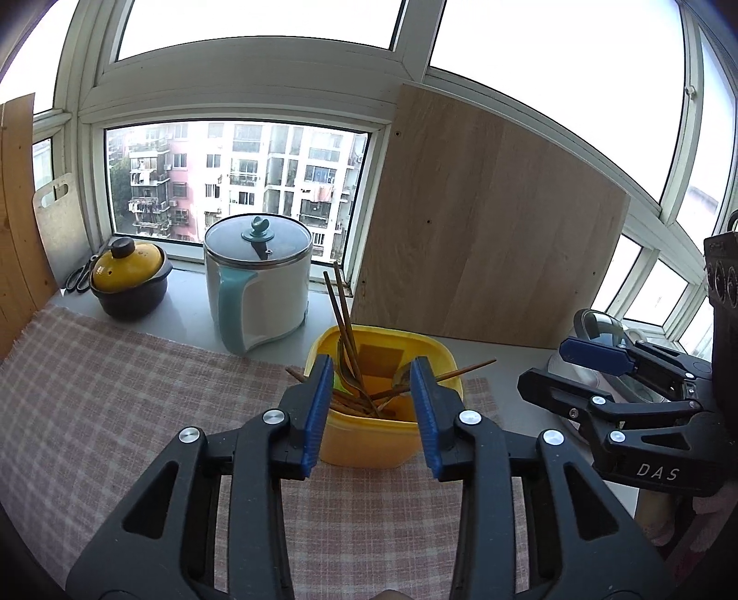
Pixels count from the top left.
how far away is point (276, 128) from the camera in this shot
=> 43.8 cm.
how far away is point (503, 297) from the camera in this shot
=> 50.0 cm.
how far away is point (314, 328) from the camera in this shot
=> 47.7 cm.
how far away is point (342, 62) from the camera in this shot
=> 32.6 cm.
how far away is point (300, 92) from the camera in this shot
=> 34.8 cm.
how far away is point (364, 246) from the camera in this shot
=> 44.8 cm.
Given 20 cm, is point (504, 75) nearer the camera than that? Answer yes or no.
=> No.
